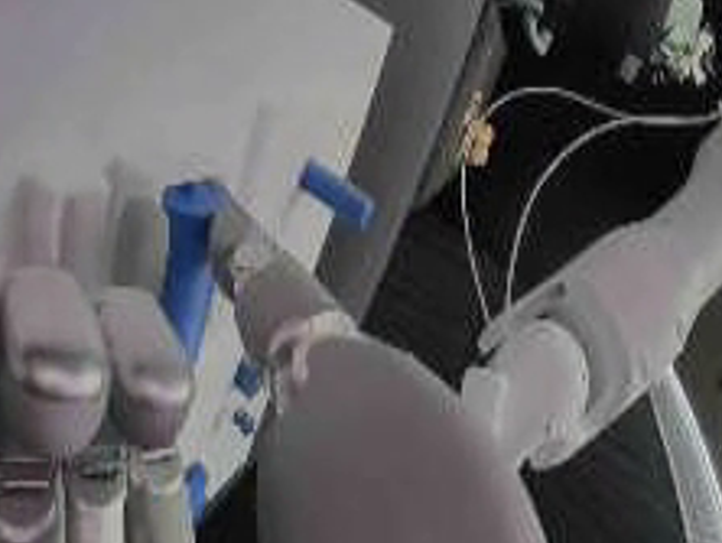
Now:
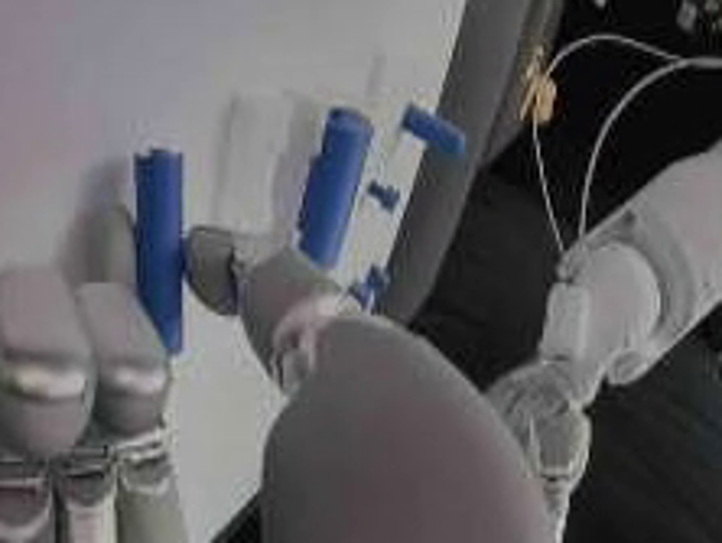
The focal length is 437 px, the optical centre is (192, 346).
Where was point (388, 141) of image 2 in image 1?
[281, 204]
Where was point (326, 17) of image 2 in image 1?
[181, 66]
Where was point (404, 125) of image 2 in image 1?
[301, 186]
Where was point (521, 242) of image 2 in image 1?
[450, 285]
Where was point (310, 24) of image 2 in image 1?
[154, 75]
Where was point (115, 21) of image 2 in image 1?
out of view
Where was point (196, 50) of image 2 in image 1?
out of view
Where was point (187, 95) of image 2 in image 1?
out of view
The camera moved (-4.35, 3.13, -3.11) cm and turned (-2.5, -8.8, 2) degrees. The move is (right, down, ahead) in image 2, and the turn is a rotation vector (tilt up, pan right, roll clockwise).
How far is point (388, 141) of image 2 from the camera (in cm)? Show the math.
Same point in image 1: (281, 204)
Lens distortion: too large to triangulate
Depth by eye ≈ 26.7 cm
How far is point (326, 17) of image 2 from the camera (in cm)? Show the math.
Same point in image 1: (181, 66)
Lens distortion: too large to triangulate
Depth by eye ≈ 16.3 cm
